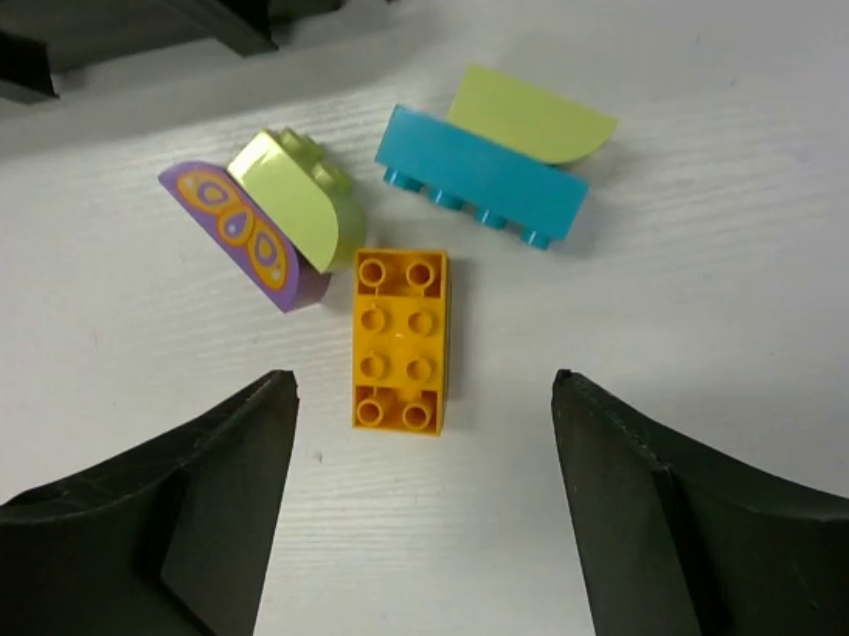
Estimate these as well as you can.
1. The purple brick at column 200, row 186 is the target. Which way does the teal lego at column 466, row 169 have to move in the image to reach it, right or left?
left
2. Is the purple brick at column 200, row 186 narrow enough for a 45 millimeters grip?
Yes
3. Is the width of the teal lego at column 466, row 169 larger than 40 millimeters?
No
